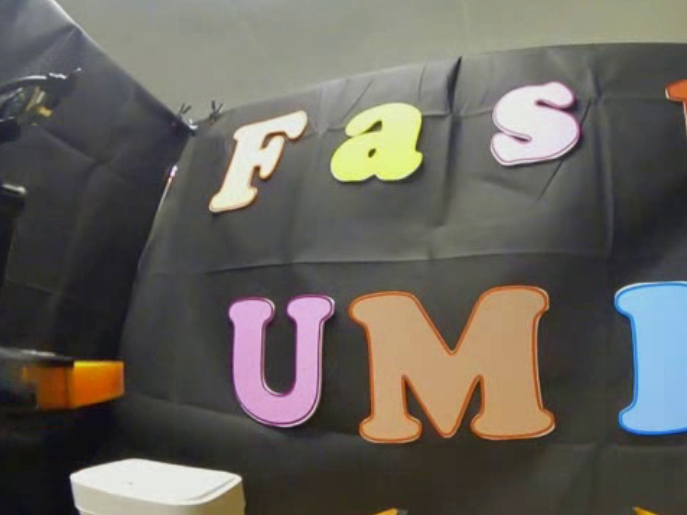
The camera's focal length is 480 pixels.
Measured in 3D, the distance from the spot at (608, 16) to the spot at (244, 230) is 1.92 m.
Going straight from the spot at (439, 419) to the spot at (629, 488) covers 0.34 m.
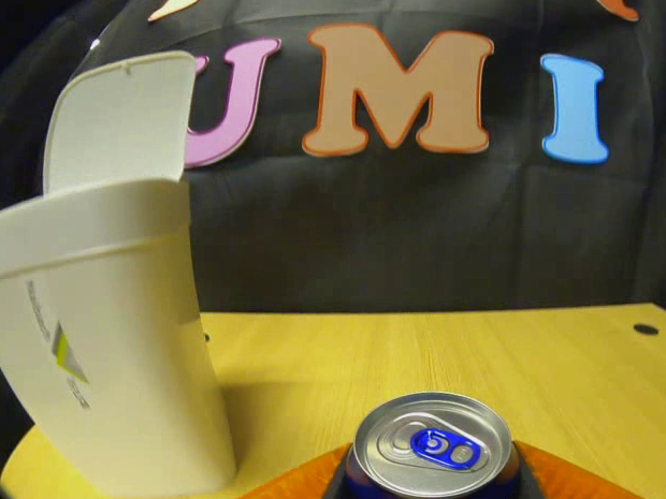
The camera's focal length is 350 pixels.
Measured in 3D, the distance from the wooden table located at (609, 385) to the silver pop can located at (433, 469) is 0.39 m.
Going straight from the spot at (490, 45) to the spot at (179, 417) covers 0.74 m.
